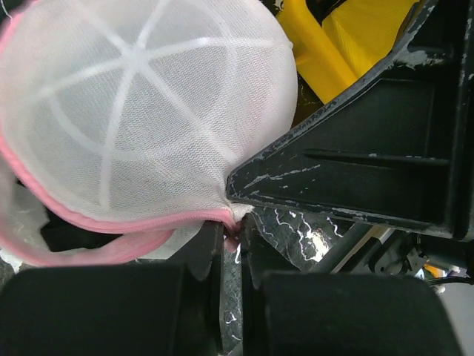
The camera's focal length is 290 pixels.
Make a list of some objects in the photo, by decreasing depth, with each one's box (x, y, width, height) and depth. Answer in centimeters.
- yellow plastic object: [278, 0, 140, 103]; 21.6 cm
- black plastic bracket: [227, 0, 247, 240]; 10.3 cm

